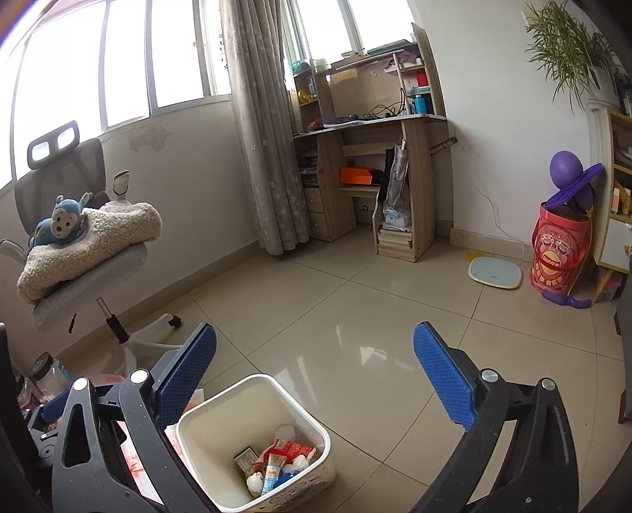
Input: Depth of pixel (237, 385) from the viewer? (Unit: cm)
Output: 40.0
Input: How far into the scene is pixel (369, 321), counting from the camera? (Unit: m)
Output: 0.884
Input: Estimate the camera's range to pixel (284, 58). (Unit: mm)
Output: 1252
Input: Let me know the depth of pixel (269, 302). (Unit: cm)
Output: 111.5
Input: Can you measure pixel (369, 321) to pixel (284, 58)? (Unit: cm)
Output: 171.2
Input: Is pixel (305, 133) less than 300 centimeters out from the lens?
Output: yes
